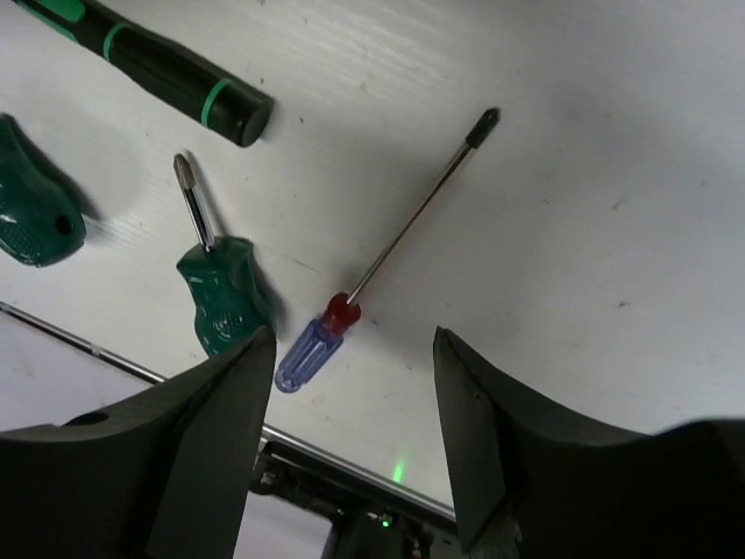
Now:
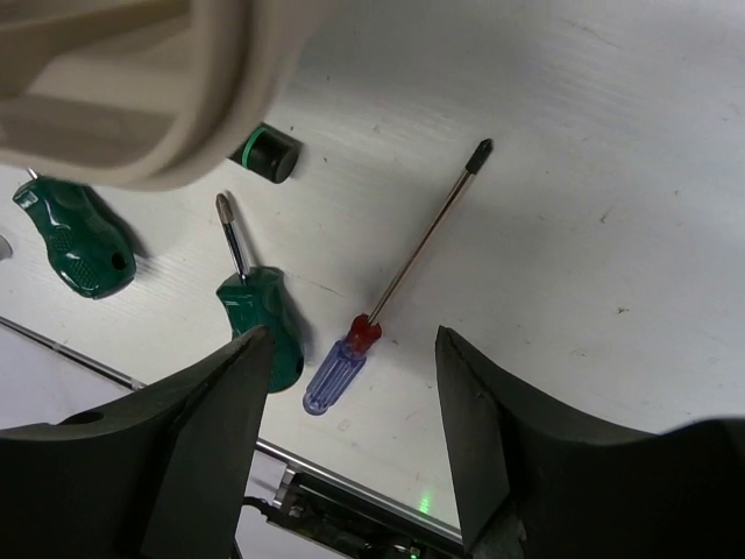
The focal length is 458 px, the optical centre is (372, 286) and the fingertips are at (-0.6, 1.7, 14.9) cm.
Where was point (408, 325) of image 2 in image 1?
[390, 306]
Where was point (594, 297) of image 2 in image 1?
[595, 289]
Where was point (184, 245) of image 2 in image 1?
[140, 207]
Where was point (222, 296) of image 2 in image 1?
[184, 271]
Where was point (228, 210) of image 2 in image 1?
[189, 173]
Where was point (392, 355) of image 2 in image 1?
[372, 336]
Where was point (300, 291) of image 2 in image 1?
[272, 264]
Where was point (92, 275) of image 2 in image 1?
[32, 241]
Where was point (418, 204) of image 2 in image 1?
[407, 178]
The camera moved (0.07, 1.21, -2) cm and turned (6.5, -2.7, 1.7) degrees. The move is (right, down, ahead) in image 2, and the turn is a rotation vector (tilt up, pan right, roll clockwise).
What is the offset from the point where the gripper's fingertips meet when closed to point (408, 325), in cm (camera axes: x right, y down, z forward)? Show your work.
Match in image 1: (390, 306)
Lens distortion: small
With the camera's turn undone = (390, 306) rotated by (-6.5, 2.7, -1.7) degrees = (413, 358)
Parallax in y = 358 - 325 = 33 px
Pixels from centre = 358 - 286 = 72 px
Depth = (focal length * move down - pixels from centre * move ahead) / parallax = (458 * 1.21 - 72 * (-2)) / 33 = (554.18 - (-144)) / 33 = 698.18 / 33 = 21.2 cm
Right of the camera = (x - centre x) * depth / focal length = (408 - 372) * 21.2 / 458 = 1.7 cm
Down from the camera = (y - centre y) * depth / focal length = (325 - 286) * 21.2 / 458 = 1.8 cm
From the fingertips = (right, down, depth) - fingertips = (1.7, 1.8, 21.2) - (-0.6, 1.7, 14.9) = (2.3, 0.1, 6.3) cm
Between the fingers? no
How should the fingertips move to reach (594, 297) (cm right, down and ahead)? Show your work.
Match in image 1: (595, 289)
Lens distortion: small
With the camera's turn undone = (595, 289) rotated by (-6.5, 2.7, -1.7) degrees = (625, 335)
Parallax in y = 335 - 297 = 38 px
Pixels from centre = 335 - 286 = 49 px
Depth = (focal length * move down - pixels from centre * move ahead) / parallax = (458 * 1.21 - 49 * (-2)) / 38 = (554.18 - (-98)) / 38 = 652.18 / 38 = 17.2 cm
Right of the camera = (x - centre x) * depth / focal length = (594 - 372) * 17.2 / 458 = 8.3 cm
Down from the camera = (y - centre y) * depth / focal length = (297 - 286) * 17.2 / 458 = 0.4 cm
From the fingertips = (right, down, depth) - fingertips = (8.3, 0.4, 17.2) - (-0.6, 1.7, 14.9) = (8.9, -1.3, 2.3) cm
Between the fingers? no
